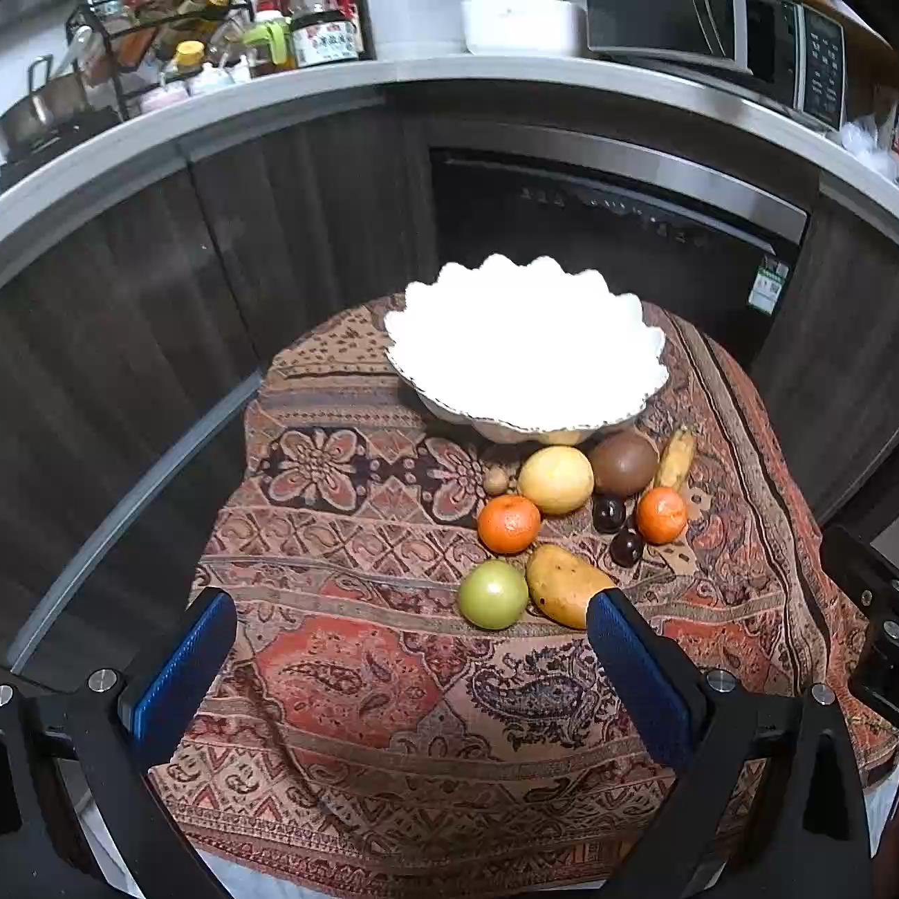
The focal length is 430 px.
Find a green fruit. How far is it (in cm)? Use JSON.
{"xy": [494, 591], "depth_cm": 26.6}
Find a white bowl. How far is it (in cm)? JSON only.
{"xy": [533, 350], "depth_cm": 45.8}
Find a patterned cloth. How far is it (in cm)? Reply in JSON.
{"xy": [372, 744], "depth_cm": 24.3}
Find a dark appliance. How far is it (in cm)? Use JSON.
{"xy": [710, 266], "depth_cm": 44.3}
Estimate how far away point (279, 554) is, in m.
0.34
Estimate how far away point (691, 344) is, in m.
0.46
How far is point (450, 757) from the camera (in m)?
0.23
